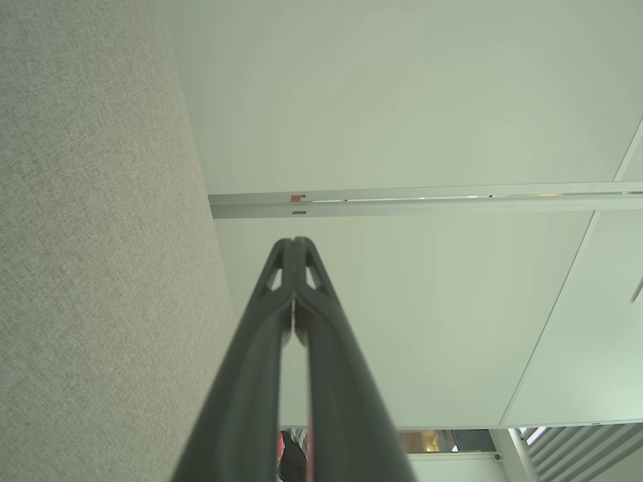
Which one is closer to the lens, the metal rail at (456, 199) or the point at (309, 77), in this image? -> point at (309, 77)
Check if the point at (613, 417) is closer to camera than the point at (328, 230). Return a boolean. -> False
Of the two, the point at (52, 137) and the point at (96, 259), which is closest to the camera? -> point at (52, 137)
From the camera's point of view, is the point at (550, 211) more than 100 centimeters away? Return a boolean. -> False
How far into the scene is the point at (261, 206), counting from the camera? Use cm. -> 80.3
From the metal rail at (456, 199), how far is the point at (96, 259)? Use cm. -> 74.9
Please compute the straight-line distance between the point at (261, 206) and the point at (328, 230). Use cm. -> 18.0
